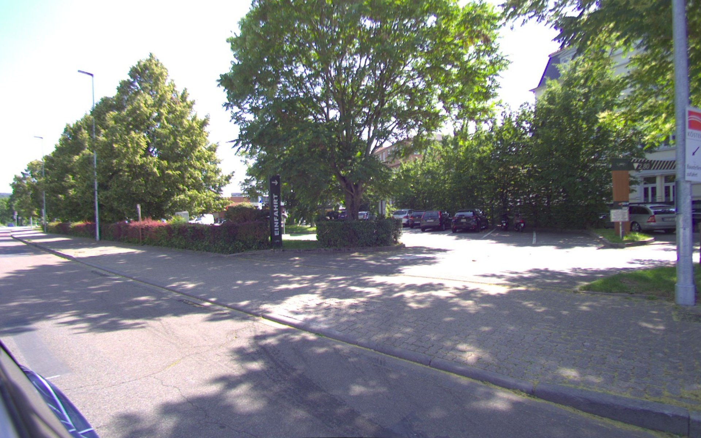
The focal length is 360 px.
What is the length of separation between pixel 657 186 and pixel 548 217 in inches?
364

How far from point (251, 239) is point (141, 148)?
11.8 metres

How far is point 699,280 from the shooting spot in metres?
5.04

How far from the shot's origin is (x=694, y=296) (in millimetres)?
5021

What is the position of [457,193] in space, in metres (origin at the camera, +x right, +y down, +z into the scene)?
(8.62, -1.82, 27.88)

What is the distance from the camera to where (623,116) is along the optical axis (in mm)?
10084

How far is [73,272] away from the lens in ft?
36.3

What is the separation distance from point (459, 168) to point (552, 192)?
867cm

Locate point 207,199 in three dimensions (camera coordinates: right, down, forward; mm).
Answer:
(-8636, -1146, 22847)

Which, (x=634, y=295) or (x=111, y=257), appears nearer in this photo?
(x=634, y=295)

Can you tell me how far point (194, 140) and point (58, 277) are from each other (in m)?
13.7

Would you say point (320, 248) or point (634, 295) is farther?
point (320, 248)

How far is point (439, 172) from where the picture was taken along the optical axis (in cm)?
3024

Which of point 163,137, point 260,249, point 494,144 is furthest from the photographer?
point 494,144

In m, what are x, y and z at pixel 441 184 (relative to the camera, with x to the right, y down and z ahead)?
(8.07, -2.69, 30.36)

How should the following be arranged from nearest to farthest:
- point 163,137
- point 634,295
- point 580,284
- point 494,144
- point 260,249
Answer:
point 634,295, point 580,284, point 260,249, point 163,137, point 494,144

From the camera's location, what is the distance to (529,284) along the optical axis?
22.0 feet

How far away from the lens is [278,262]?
1113 centimetres

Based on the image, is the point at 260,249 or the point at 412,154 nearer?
the point at 260,249

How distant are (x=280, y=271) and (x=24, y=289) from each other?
568 centimetres

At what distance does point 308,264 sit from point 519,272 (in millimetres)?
5503

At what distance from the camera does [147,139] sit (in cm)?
2203

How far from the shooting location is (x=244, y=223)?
13.9 meters
